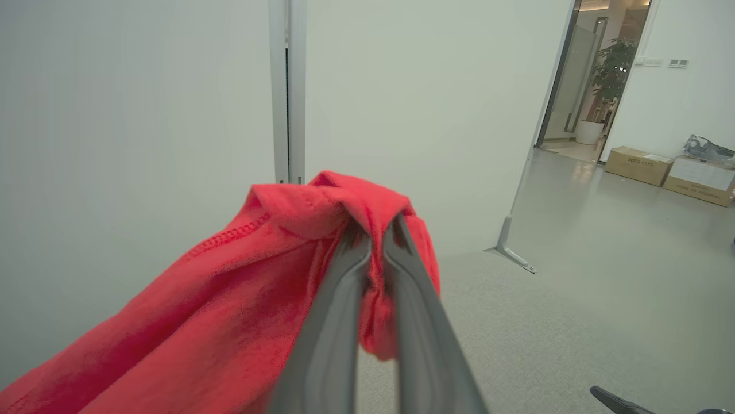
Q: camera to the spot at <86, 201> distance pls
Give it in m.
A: 0.495
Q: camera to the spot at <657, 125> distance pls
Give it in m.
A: 2.754
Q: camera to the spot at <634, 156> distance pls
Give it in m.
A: 2.808
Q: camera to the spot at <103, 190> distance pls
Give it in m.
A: 0.503
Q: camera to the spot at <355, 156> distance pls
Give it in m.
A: 0.765
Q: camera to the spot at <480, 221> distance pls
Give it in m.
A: 1.158
